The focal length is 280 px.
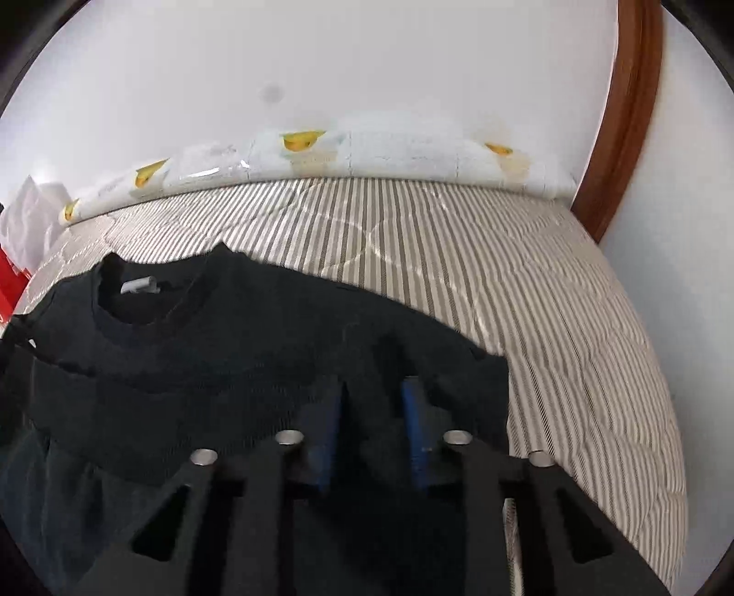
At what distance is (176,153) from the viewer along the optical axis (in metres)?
0.290

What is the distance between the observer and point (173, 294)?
0.605 ft

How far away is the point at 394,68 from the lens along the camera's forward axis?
0.242 metres

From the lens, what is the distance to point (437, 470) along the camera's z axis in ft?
0.232

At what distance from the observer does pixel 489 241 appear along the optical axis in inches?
9.51

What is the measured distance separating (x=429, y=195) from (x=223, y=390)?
0.269 metres

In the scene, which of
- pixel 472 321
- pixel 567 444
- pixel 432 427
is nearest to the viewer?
pixel 432 427

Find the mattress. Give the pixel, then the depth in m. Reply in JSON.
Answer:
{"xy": [551, 321], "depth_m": 0.187}

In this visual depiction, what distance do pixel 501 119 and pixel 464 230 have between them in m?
0.198

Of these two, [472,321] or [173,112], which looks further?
[173,112]

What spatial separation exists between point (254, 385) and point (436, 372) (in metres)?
0.098

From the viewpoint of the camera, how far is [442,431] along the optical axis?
0.084 m

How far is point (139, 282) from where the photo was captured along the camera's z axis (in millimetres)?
171

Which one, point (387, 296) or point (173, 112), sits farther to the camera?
point (173, 112)

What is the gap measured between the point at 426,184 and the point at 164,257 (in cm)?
29.4

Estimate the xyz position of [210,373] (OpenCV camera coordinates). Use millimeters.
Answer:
(-98, 38, 148)

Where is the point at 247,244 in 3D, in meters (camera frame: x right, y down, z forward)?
(-0.111, -0.059, 0.229)

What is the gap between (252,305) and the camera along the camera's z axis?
177 mm
